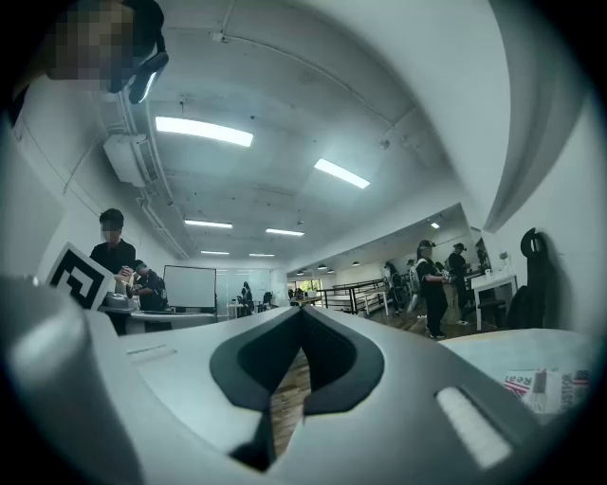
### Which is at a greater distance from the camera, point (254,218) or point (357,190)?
point (254,218)

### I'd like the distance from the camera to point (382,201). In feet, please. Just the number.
11.3

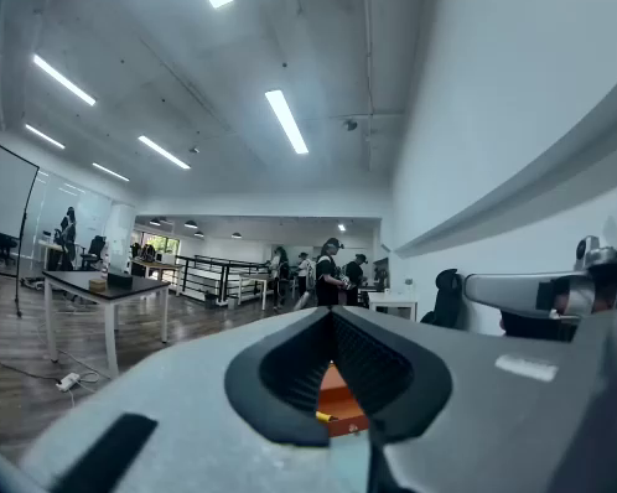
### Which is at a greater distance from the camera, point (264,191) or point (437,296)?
point (264,191)

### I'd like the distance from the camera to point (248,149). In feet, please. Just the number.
11.4

